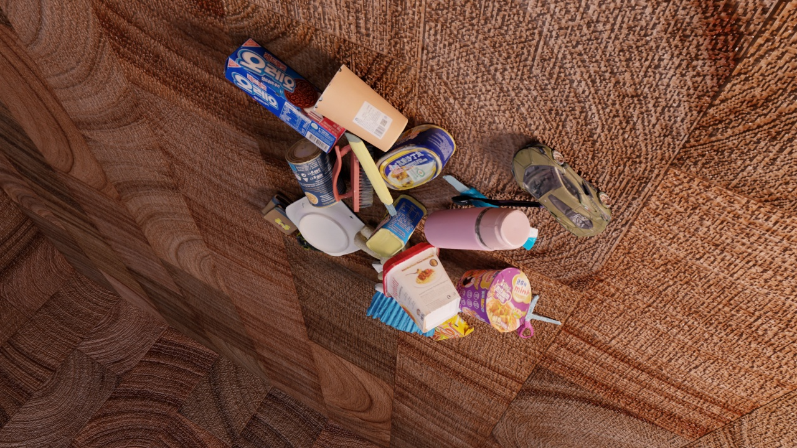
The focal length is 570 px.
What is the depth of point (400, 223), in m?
0.986
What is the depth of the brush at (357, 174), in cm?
95.5
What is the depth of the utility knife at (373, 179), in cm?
89.8
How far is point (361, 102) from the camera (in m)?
0.789
